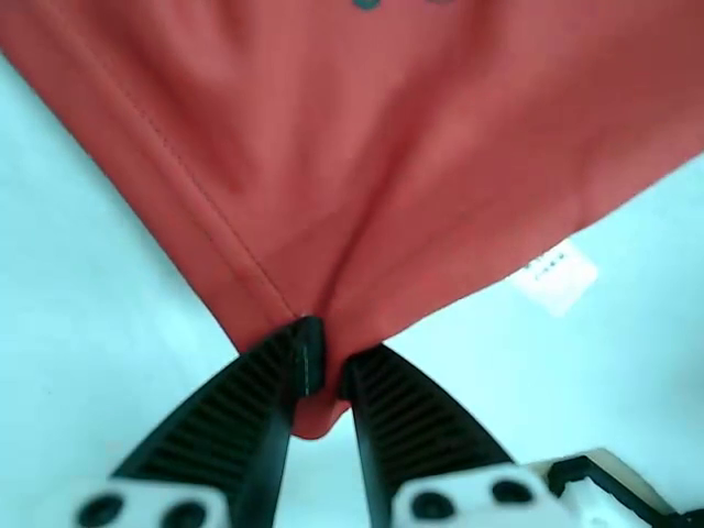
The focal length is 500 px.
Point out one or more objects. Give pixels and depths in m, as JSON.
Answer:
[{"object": "white tag", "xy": [556, 276], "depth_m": 0.165}]

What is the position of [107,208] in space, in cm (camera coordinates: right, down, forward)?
(-7.4, -1.7, 15.0)

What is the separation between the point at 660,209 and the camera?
0.156 meters

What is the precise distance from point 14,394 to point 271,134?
0.139 meters

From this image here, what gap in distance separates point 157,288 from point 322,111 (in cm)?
8.0

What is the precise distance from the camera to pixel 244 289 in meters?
0.141

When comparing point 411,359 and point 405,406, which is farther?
point 411,359

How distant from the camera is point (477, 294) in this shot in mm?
167

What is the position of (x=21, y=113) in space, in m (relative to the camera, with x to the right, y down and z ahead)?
(-0.091, -0.042, 0.137)

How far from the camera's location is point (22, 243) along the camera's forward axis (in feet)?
0.508

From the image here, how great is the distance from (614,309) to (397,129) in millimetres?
101

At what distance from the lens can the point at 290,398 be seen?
0.368 feet

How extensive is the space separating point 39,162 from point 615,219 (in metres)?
0.174

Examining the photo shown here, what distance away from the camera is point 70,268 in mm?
159

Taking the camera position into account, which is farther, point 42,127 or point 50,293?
point 50,293

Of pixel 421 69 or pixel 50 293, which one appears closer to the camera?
pixel 421 69

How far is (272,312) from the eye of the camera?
14.1 centimetres

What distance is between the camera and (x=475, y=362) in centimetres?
18.0
